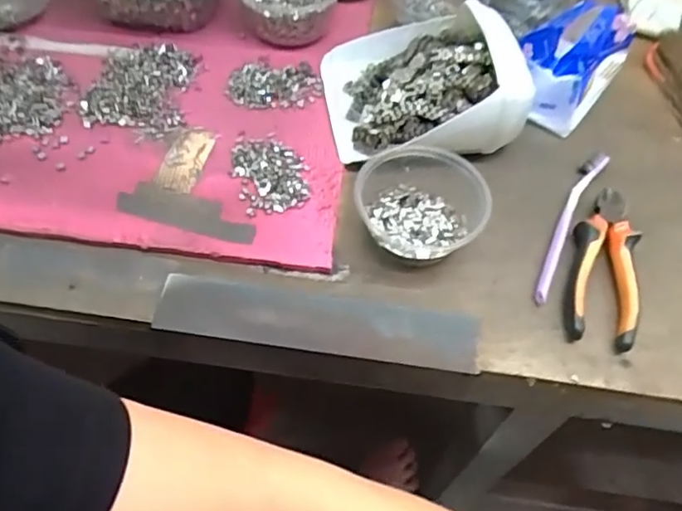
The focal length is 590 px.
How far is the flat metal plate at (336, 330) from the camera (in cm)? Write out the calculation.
Edges: (158, 299), (477, 345)
Actual size parallel to the image plane ≈ 25.1 cm
Apparent size = √((477 − 158)² + (345 − 299)²) = 322 px
Distance from the camera = focal length × actual size / apparent size = 590 × 25.1 / 322 = 46.0 cm
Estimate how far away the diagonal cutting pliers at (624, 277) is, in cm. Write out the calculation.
Edges: (601, 191), (580, 338)
Actual size parallel to the image plane ≈ 12.5 cm
Apparent size = √((601 − 580)² + (338 − 191)²) = 148 px
Distance from the camera = focal length × actual size / apparent size = 590 × 12.5 / 148 = 49.8 cm
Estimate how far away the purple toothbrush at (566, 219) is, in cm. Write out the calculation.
Edges: (600, 152), (533, 300)
Actual size parallel to the image plane ≈ 14.4 cm
Apparent size = √((600 − 533)² + (300 − 152)²) = 162 px
Distance from the camera = focal length × actual size / apparent size = 590 × 14.4 / 162 = 52.4 cm
